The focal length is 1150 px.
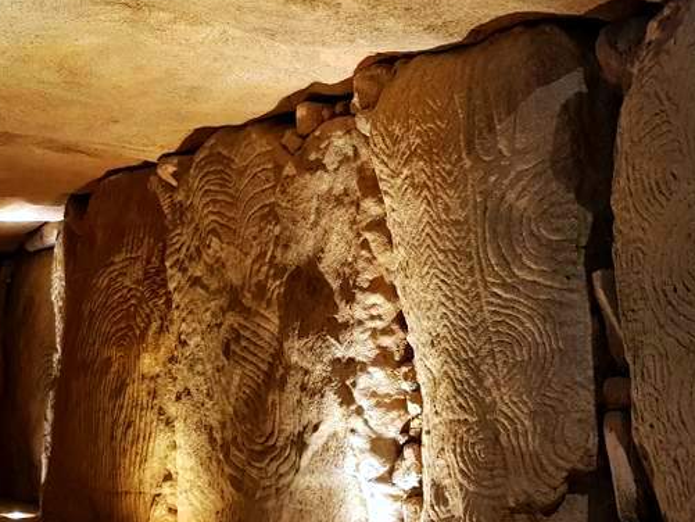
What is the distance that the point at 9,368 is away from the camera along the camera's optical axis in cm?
901

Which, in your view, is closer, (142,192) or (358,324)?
(358,324)

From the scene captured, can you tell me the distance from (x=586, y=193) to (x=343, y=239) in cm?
118

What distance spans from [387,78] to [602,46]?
0.89 metres

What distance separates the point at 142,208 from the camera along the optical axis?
589 centimetres

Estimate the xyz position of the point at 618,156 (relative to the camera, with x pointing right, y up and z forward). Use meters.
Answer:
(0.75, 0.29, 3.24)

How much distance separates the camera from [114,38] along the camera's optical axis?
3.80 meters

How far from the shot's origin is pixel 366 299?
13.9 feet

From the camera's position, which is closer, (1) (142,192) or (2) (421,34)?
(2) (421,34)

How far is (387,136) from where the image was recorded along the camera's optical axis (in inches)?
159

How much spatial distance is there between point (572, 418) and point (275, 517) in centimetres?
165

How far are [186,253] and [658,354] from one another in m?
2.84

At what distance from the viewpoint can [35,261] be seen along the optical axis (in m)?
8.52

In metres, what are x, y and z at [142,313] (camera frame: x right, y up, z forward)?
(-1.05, -0.27, 5.82)

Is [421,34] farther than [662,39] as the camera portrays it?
Yes

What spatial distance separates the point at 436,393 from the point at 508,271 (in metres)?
0.54

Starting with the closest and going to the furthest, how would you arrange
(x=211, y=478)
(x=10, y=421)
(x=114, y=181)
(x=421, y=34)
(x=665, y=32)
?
(x=665, y=32), (x=421, y=34), (x=211, y=478), (x=114, y=181), (x=10, y=421)

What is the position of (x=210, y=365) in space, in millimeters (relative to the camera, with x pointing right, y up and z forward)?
(-625, -477, 5177)

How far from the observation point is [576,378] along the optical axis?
3.39m

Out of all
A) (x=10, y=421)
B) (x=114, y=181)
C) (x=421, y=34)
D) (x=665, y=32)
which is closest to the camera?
(x=665, y=32)

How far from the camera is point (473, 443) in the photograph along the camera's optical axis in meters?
3.64

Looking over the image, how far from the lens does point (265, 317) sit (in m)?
4.76

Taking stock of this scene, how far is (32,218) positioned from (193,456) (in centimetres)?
289
